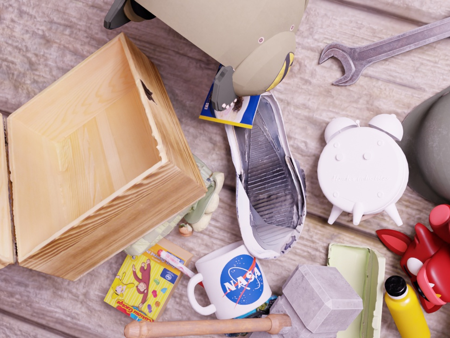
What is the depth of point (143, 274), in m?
0.682
